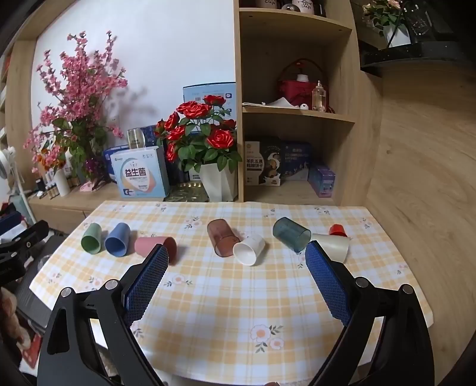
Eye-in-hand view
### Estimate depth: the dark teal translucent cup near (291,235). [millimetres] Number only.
456

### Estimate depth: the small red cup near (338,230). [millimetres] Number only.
458

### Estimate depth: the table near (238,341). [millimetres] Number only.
263

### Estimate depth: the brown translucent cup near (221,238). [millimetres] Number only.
435

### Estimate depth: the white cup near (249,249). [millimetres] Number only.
437

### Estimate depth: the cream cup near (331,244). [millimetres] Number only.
408

